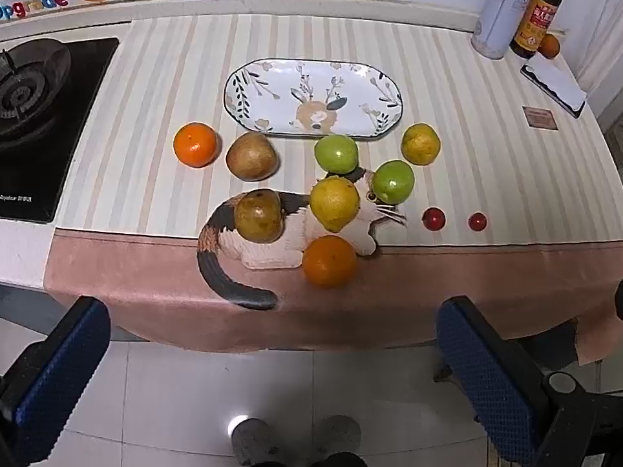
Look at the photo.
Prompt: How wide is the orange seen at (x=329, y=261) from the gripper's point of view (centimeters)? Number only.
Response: 6.6

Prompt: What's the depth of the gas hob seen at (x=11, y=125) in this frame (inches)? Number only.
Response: 22.1

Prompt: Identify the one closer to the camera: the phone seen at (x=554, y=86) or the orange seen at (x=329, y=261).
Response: orange

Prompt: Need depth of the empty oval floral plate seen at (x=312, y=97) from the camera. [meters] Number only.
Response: 0.620

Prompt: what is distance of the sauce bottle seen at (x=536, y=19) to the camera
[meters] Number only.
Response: 0.610

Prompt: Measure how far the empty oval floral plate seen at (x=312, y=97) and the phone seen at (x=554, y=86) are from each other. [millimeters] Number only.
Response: 515

